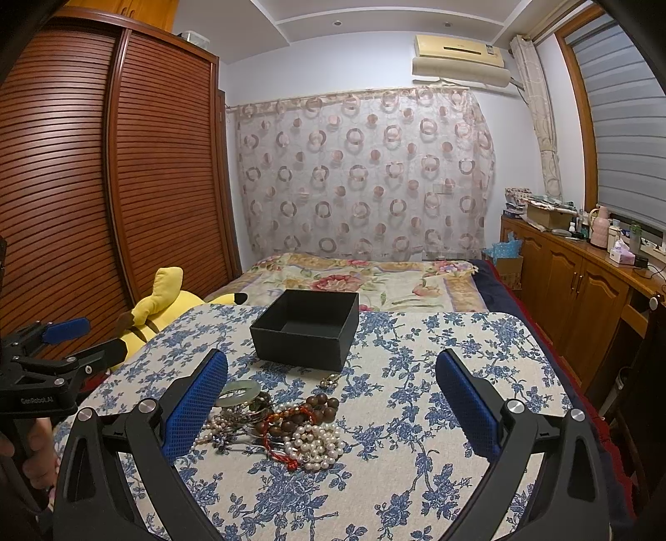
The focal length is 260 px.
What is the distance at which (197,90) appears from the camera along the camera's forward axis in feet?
3.15

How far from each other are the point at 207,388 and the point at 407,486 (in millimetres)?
196

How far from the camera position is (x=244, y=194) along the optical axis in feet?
7.44

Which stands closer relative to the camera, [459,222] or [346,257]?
[459,222]

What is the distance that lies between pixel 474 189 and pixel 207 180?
1998mm

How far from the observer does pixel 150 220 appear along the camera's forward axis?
33.60 inches

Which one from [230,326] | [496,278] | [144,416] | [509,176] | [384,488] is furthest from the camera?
[509,176]

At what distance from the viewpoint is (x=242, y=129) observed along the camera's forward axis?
202.6 centimetres

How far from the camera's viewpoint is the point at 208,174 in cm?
121.6

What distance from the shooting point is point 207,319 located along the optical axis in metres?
0.48

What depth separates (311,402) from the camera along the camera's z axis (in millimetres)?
255

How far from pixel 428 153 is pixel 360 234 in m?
0.93

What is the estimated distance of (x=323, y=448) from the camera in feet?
0.69

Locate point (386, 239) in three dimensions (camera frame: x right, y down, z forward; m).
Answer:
(0.477, -0.363, 2.187)

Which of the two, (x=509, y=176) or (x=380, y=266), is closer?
(x=380, y=266)

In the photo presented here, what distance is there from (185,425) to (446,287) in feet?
4.11

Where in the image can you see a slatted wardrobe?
[104,187]

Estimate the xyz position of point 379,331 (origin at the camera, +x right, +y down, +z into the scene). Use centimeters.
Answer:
(7.7, 8.1, 40.3)
